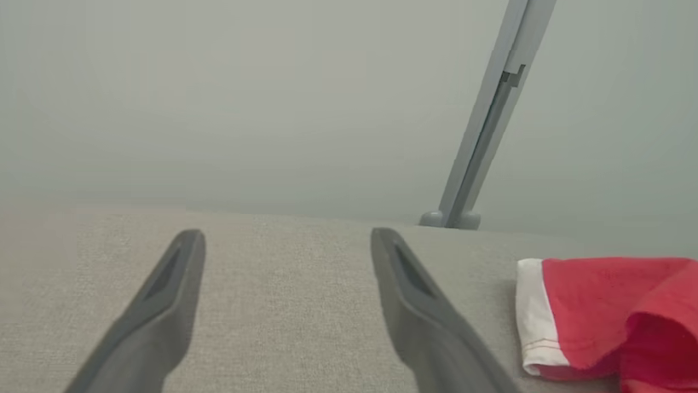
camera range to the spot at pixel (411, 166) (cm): 73.5
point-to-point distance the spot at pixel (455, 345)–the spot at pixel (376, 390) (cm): 19.9
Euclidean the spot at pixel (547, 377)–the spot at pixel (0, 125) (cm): 71.9
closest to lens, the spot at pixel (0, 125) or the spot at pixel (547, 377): spot at pixel (547, 377)
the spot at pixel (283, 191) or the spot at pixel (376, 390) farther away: spot at pixel (283, 191)
